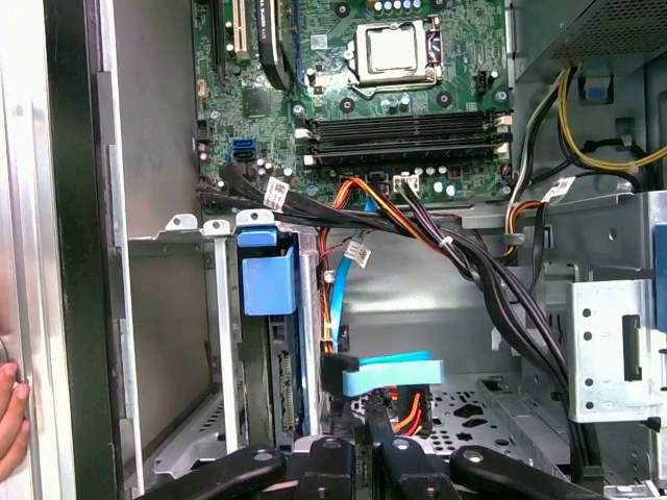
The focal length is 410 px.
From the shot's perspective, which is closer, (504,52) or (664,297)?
(664,297)

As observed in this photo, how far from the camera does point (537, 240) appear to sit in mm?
252

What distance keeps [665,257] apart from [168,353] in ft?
0.869

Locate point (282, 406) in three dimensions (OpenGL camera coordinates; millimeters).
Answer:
(-24, -72, -194)

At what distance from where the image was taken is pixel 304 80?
0.321 meters

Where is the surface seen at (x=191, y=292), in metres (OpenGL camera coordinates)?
(-0.107, -0.028, -0.308)

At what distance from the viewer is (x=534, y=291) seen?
0.816 ft

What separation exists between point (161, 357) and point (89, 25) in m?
0.177

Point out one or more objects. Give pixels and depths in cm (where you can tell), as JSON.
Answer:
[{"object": "disk", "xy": [279, 366], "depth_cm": 19.4}, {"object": "light blue flat cable", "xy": [391, 374]}]

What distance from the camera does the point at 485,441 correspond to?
0.804 ft

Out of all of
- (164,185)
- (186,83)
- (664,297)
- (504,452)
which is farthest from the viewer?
(186,83)

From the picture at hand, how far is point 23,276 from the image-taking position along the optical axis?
0.358m

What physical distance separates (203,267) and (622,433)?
295 millimetres

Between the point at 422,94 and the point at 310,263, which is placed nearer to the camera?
the point at 310,263

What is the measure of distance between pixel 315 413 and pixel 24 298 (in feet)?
1.020

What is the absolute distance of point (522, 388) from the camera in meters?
0.319

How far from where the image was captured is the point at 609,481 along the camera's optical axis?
0.190 meters

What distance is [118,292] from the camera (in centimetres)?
17.9
